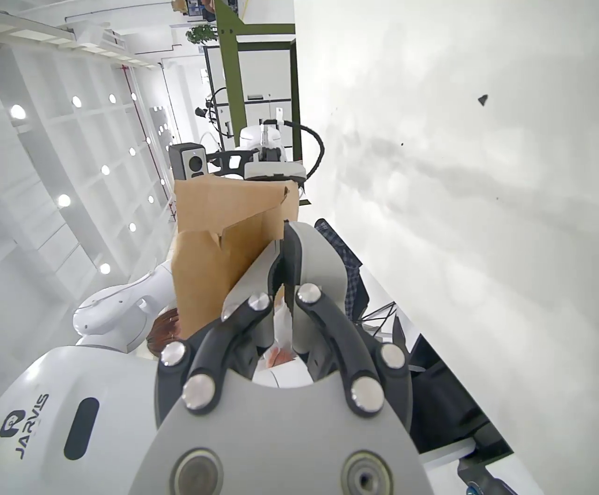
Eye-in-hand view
- measured depth of the point at x=180, y=120: 627.2 cm
- measured depth of the point at x=339, y=152: 41.4 cm
- measured depth of the point at x=389, y=440: 4.7 cm
